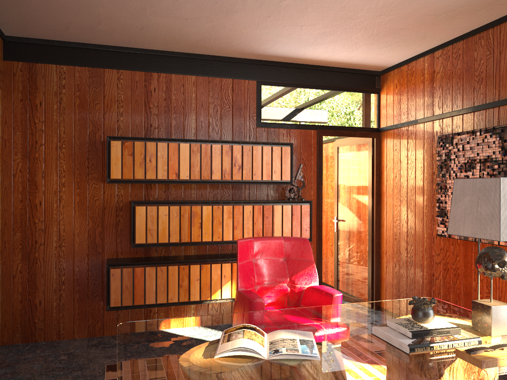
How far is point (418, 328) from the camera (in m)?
1.980
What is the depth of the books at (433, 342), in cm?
197.7
